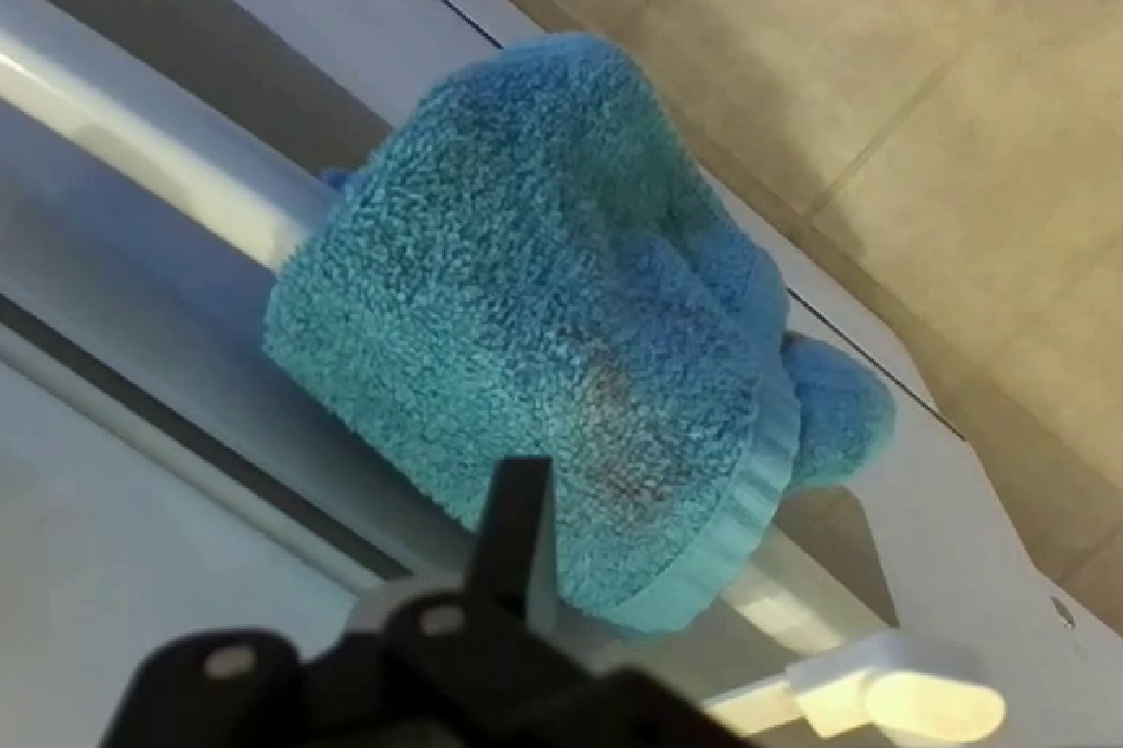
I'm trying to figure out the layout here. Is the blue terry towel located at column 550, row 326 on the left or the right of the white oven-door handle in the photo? Right
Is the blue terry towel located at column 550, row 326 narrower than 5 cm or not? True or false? False
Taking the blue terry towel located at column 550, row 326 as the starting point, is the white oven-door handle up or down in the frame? Up
